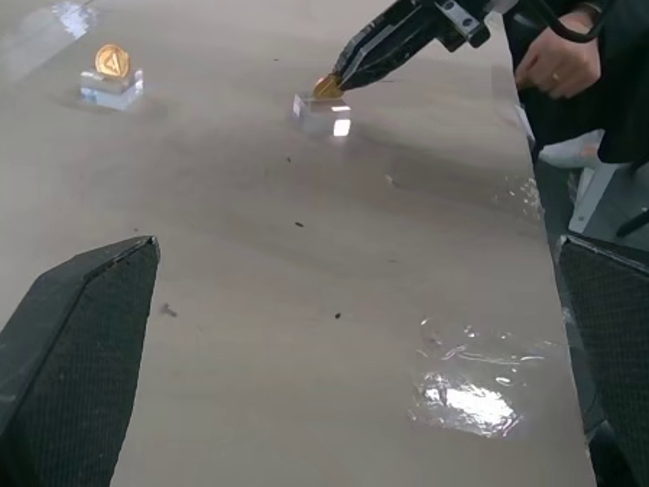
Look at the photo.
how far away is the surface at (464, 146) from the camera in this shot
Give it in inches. around 14.5 inches
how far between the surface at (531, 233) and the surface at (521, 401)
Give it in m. around 0.113 meters
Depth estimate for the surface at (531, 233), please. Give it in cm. around 30.7 centimeters
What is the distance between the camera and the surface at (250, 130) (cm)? around 34.9 centimeters
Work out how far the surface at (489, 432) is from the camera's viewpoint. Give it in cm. around 21.0 centimeters
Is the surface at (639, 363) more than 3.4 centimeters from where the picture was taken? yep
